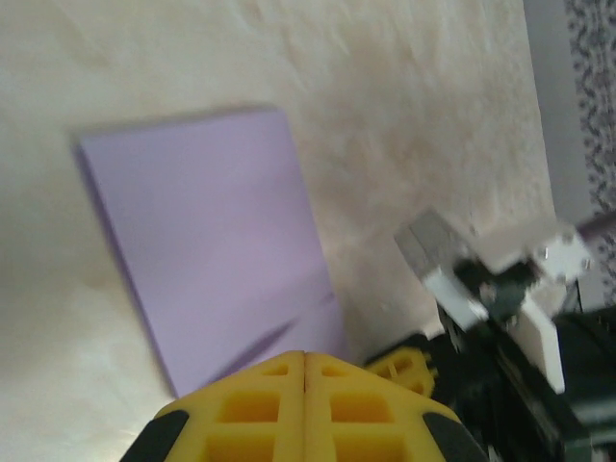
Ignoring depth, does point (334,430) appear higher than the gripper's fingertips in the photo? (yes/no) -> No.
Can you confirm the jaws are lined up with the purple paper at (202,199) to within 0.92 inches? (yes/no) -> no
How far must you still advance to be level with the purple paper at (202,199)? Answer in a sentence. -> Only counting the approach direction, the purple paper at (202,199) is forward of the fingertip plane by 7.9 centimeters.
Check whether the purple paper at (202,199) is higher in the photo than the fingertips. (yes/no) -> Yes.
